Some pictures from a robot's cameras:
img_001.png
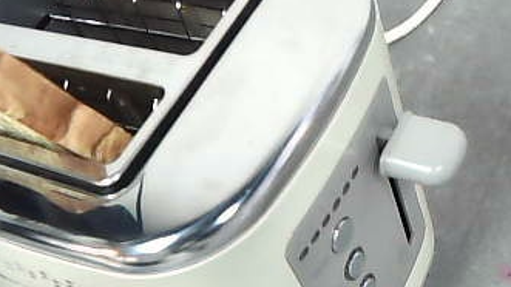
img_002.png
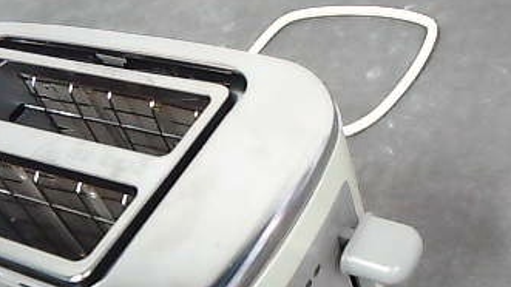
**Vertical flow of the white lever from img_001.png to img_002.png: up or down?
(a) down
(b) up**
(a)

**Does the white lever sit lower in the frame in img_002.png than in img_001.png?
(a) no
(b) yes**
(b)

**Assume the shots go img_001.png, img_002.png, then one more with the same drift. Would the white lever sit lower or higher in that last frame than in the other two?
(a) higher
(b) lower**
(b)

